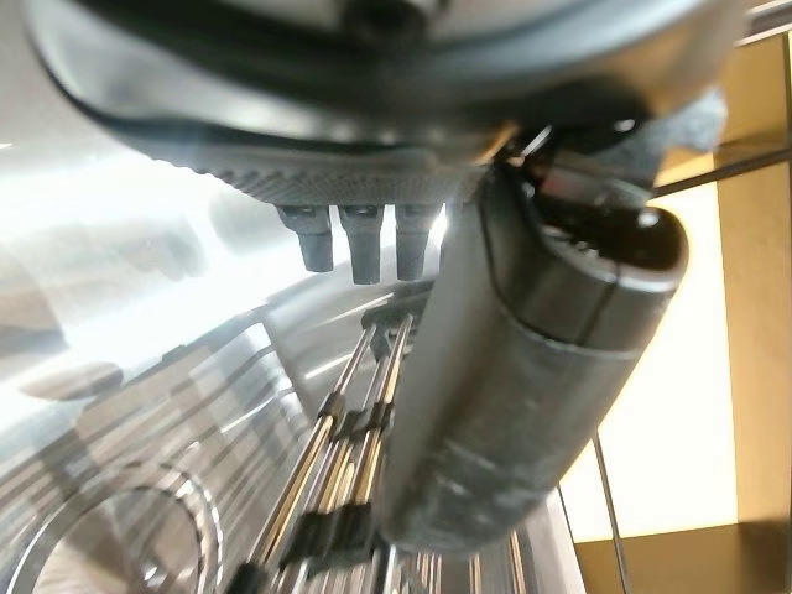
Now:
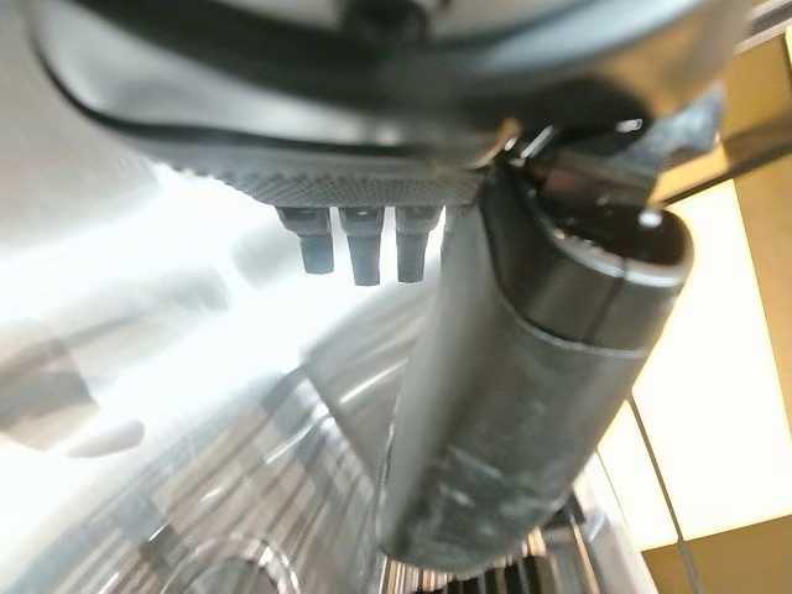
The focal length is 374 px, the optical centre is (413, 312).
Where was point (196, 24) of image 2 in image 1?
on the gripper
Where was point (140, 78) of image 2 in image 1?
on the gripper
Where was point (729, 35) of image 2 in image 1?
on the gripper
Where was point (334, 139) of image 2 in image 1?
on the gripper
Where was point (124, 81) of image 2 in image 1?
on the gripper
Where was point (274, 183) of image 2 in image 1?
on the gripper
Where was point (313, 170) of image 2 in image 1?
on the gripper
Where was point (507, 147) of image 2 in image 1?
on the gripper
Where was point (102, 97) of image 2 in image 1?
on the gripper
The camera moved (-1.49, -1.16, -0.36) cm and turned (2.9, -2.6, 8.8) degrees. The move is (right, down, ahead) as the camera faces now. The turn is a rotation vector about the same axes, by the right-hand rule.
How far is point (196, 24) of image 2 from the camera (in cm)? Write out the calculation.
Same point in image 1: it moves with the camera, so can't triangulate
Depth by eye ≈ 4.2 cm
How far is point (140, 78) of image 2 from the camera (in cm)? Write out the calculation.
Same point in image 1: it moves with the camera, so can't triangulate
Depth by eye ≈ 4.6 cm
